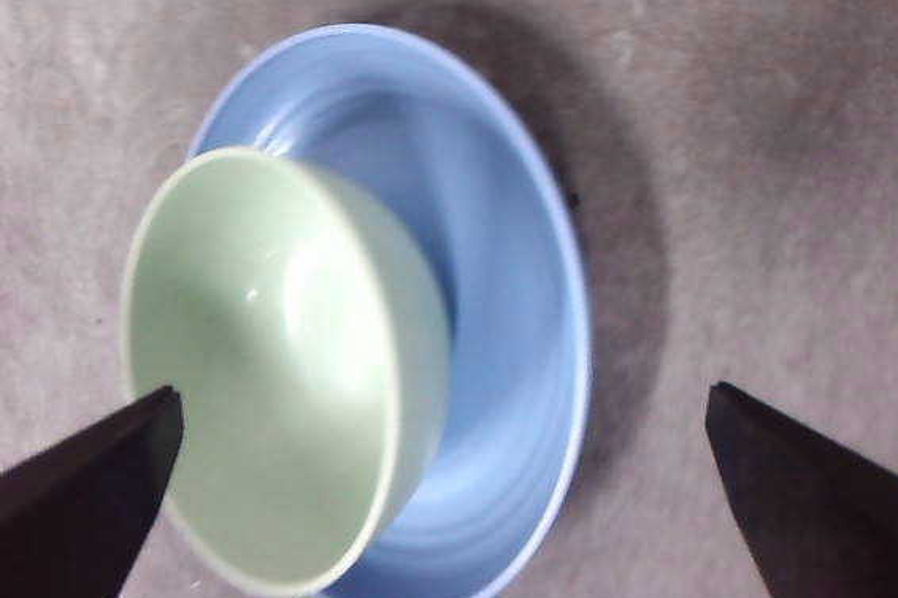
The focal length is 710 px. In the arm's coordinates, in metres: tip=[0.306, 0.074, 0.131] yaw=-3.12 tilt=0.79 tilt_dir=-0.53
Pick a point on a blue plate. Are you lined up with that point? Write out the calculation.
Blue plate: pixel (365, 102)
Spot straight below the gripper: (685, 346)
Offset right in the picture ≈ -0.113 m
Offset up in the picture ≈ 0.079 m
Picture right, in the arm's axes = (cos(yaw), sin(yaw)) = (cos(-3.12), sin(-3.12)) = (-1.000, -0.022)
Picture up, in the arm's axes = (-sin(yaw), cos(yaw)) = (0.022, -1.000)
Move = offset right × picture right + offset up × picture up = -0.113 × (-1.000, -0.022) + 0.079 × (0.022, -1.000) = (0.115, -0.077) m
Goal = tip + move = (0.306, 0.074) + (0.115, -0.077) = (0.421, -0.003) m
Length of the move = √(0.115² + (-0.077)²) = 0.138 m
Lined up (within 0.02 m)? 0.138 ≥ 0.02, so no
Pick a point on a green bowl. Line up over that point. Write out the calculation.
Green bowl: pixel (281, 300)
Spot straight below the gripper: (685, 346)
Offset right in the picture ≈ -0.164 m
Offset up in the picture ≈ 0.004 m
Picture right, in the arm's axes = (cos(yaw), sin(yaw)) = (cos(-3.12), sin(-3.12)) = (-1.000, -0.022)
Picture up, in the arm's axes = (-sin(yaw), cos(yaw)) = (0.022, -1.000)
Move = offset right × picture right + offset up × picture up = -0.164 × (-1.000, -0.022) + 0.004 × (0.022, -1.000) = (0.164, 0.000) m
Goal = tip + move = (0.306, 0.074) + (0.164, 0.000) = (0.470, 0.074) m
Length of the move = √(0.164² + 0.000²) = 0.164 m
Lined up before moving (within 0.02 m)? 0.164 ≥ 0.02, so no
